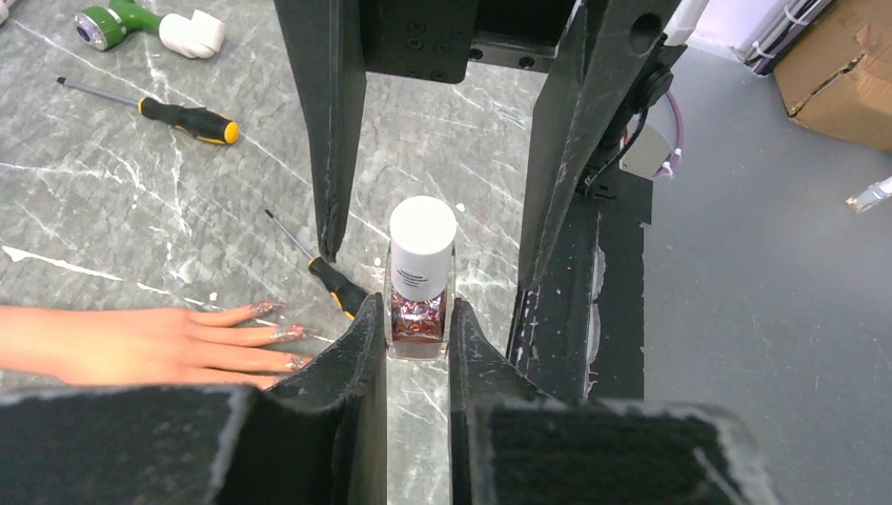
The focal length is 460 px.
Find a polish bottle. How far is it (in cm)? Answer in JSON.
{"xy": [419, 289], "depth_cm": 11.7}
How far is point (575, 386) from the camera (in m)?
0.390
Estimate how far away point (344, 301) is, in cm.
37.9
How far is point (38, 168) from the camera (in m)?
0.413
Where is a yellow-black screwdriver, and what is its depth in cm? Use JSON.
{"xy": [202, 123], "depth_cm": 43.6}
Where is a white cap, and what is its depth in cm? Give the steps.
Location: (422, 218)
Opposite edges: (391, 248), (451, 248)
Size in the image = 451 - 391 = 60 px
True size ~ 1.4 cm
Distance from the camera = focal length * true size / size in the image = 460 * 1.4 / 60 = 10.7 cm
